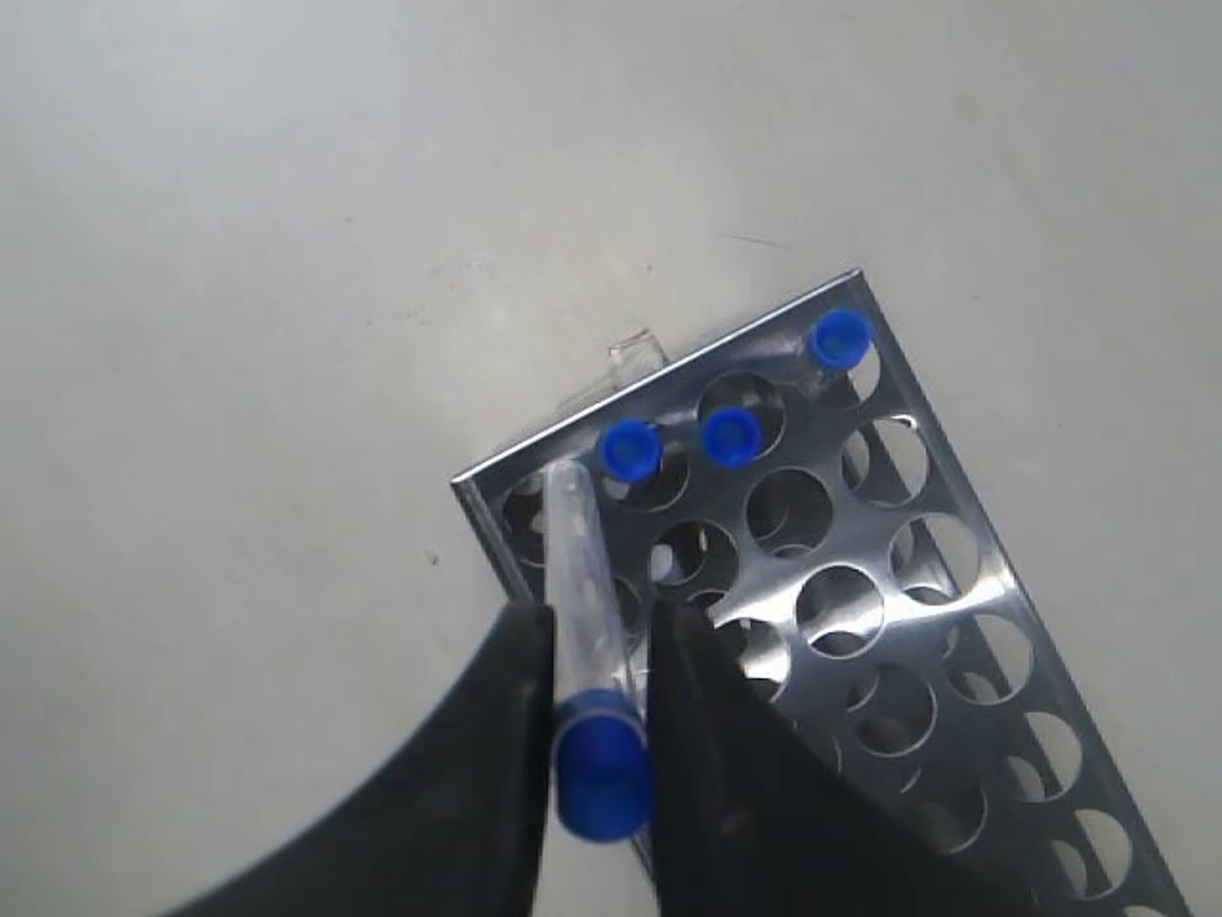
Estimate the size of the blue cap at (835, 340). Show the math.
Physical span ≈ 1.2 cm
Edge pixels: (806, 340), (869, 340)
Span in the image = 869 - 806 = 63 px
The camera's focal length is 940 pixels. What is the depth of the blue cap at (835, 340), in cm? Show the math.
Distance = focal length × physical span / span in the image = 940 × 1.2 / 63 = 17.9 cm
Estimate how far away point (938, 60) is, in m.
0.321
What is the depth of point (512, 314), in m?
0.302
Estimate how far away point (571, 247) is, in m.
0.305
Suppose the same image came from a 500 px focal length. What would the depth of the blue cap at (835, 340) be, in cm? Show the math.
Distance = focal length × physical span / span in the image = 500 × 1.2 / 63 = 9.5 cm
